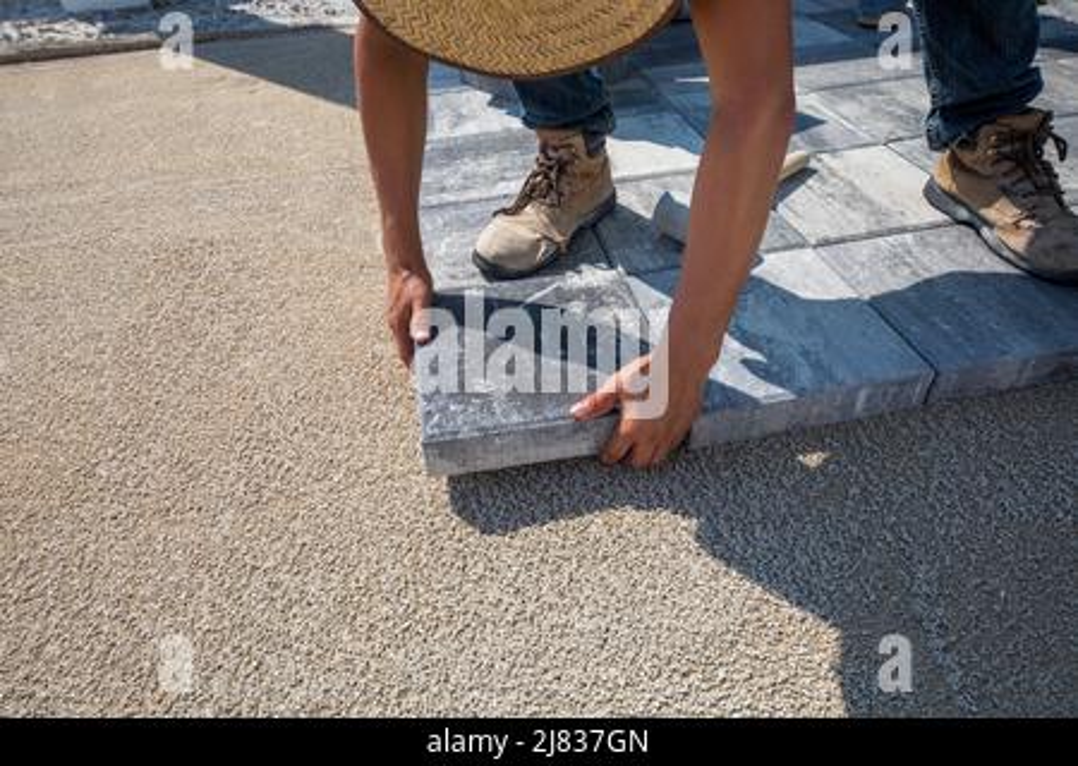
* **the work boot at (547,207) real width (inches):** 4.2
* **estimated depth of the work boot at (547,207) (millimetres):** 1427
